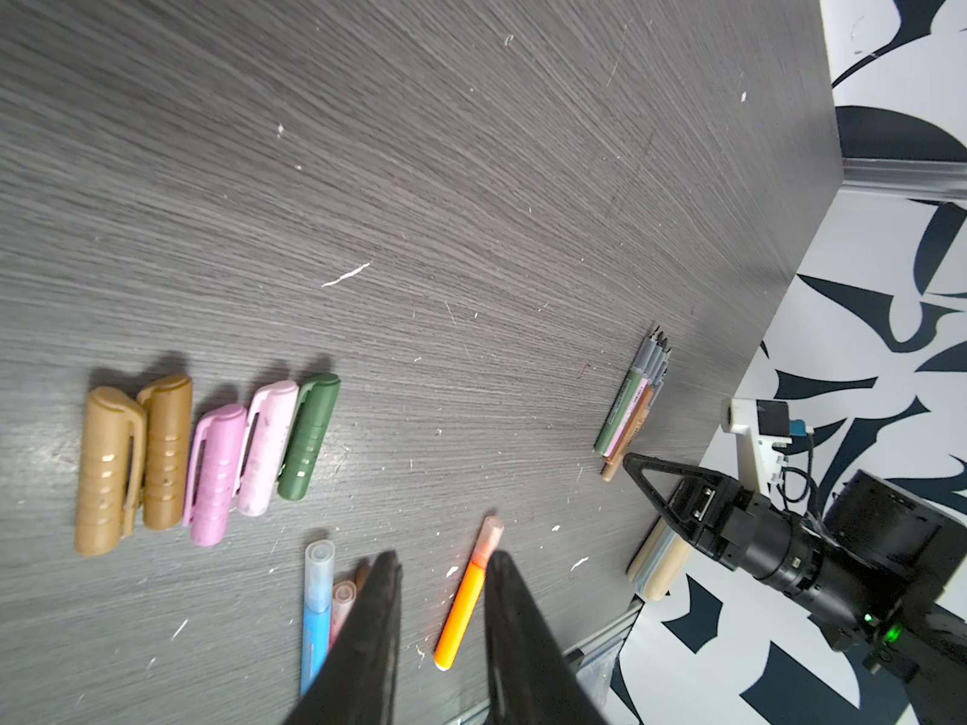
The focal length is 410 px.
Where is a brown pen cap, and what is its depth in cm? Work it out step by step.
Position in the image: (165, 399)
Endpoints: (164, 377), (164, 528)
Span in the image = 528 - 377 = 151 px
True span: about 5.8 cm
Depth = focal length * true span / span in the image = 410 * 5.8 / 151 = 15.7 cm
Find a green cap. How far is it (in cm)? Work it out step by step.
Position in the image: (318, 391)
Endpoints: (292, 500), (323, 373)
Span in the image = sqrt((323 - 292)^2 + (500 - 373)^2) = 131 px
True span: about 5.9 cm
Depth = focal length * true span / span in the image = 410 * 5.9 / 131 = 18.5 cm
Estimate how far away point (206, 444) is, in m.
0.16
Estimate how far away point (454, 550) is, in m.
0.31
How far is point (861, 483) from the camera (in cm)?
33.4
